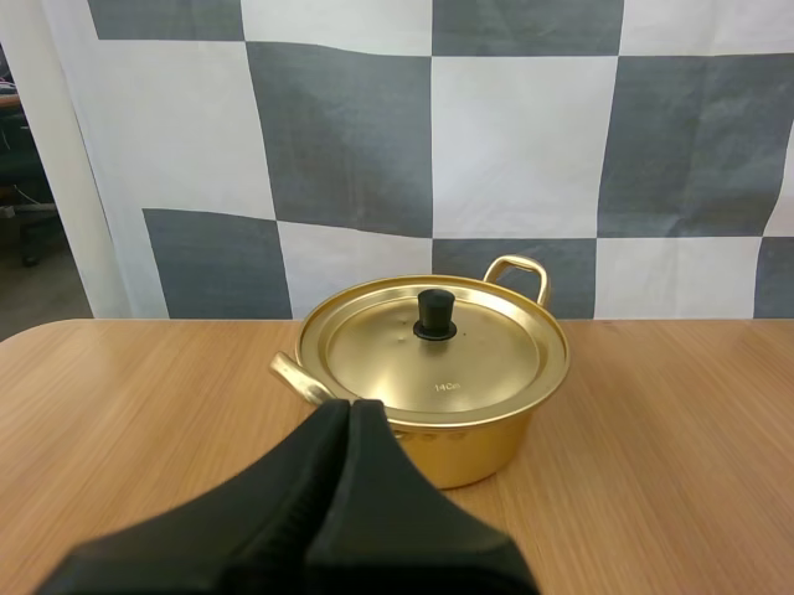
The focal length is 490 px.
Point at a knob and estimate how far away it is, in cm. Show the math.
Position in the image: (433, 312)
Opposite edges: (434, 289), (434, 340)
Span in the image = 340 - 289 = 51 px
Actual span ≈ 3.1 cm
Distance = focal length × actual span / span in the image = 490 × 3.1 / 51 = 29.8 cm
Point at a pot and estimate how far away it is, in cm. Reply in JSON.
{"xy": [433, 428], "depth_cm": 23.7}
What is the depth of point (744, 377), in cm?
38.2
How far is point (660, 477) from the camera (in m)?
0.294
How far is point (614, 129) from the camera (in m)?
0.425
